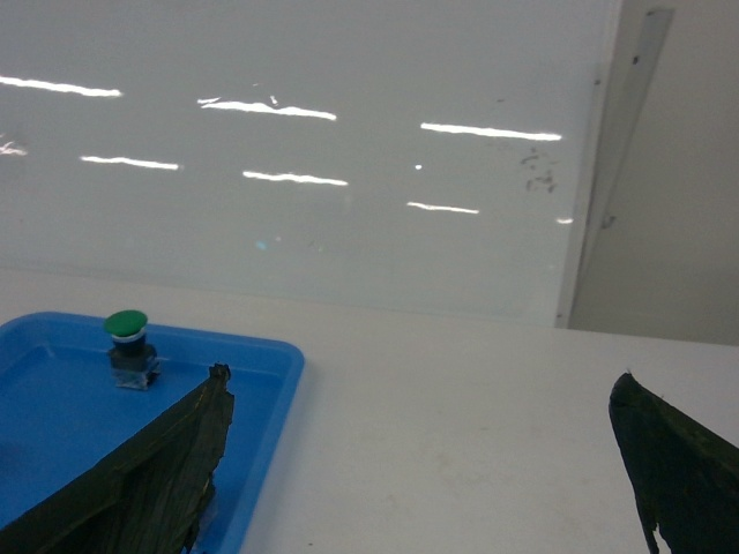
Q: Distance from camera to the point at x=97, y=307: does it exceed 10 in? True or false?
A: true
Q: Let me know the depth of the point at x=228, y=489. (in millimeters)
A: Roughly 381 mm from the viewpoint.
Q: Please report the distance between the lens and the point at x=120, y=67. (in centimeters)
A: Maybe 60.5 cm.
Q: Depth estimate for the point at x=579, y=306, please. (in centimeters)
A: 67.3 cm from the camera.
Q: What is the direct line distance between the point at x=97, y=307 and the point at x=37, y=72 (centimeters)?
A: My estimate is 32.6 cm.
